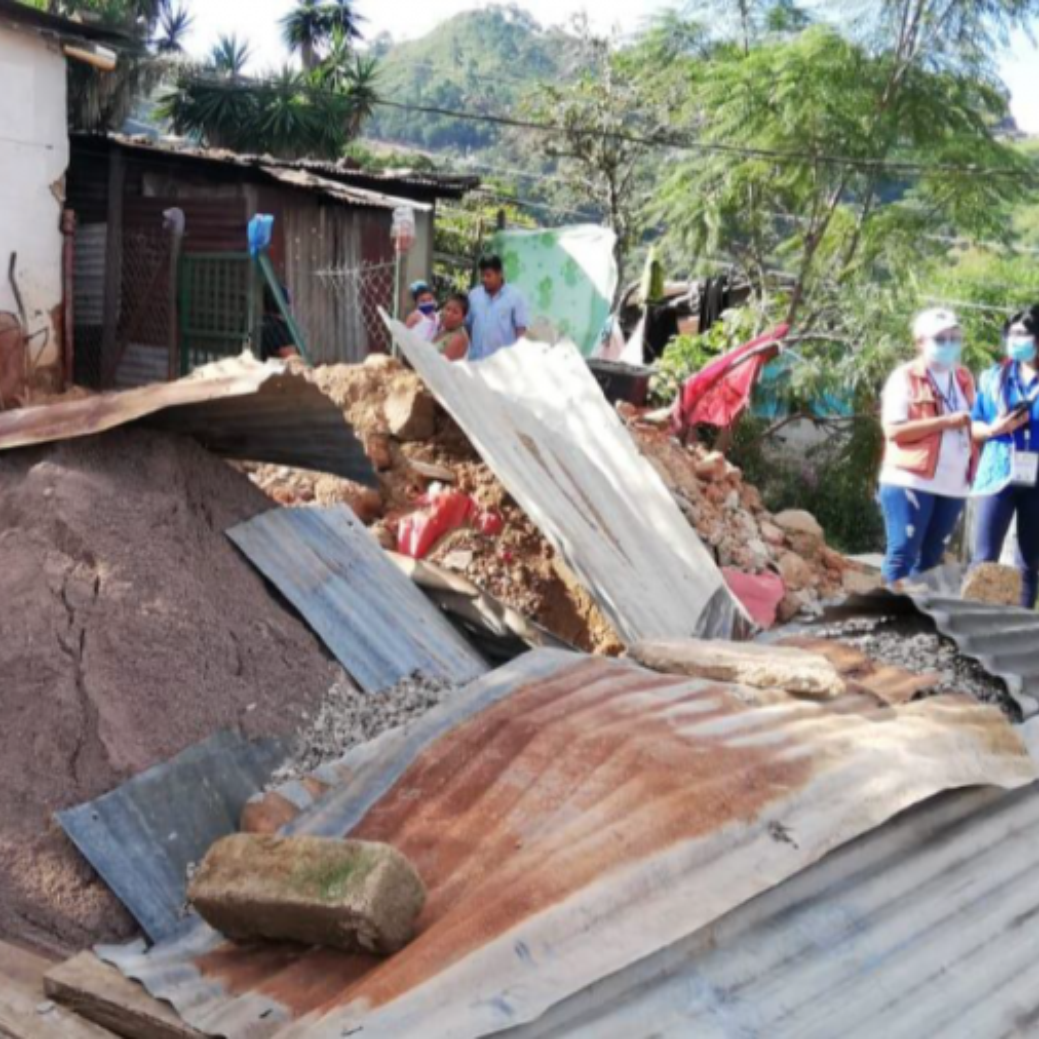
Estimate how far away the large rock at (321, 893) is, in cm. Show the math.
Edge pixels: (188, 878), (426, 902)
Real size ≈ 40.1 cm
Size in pixels = √((426 − 188)² + (902 − 878)²) = 239 px
Focal length ≈ 1360 px
Depth = focal length × real size / size in pixels = 1360 × 40.1 / 239 = 228.2 cm
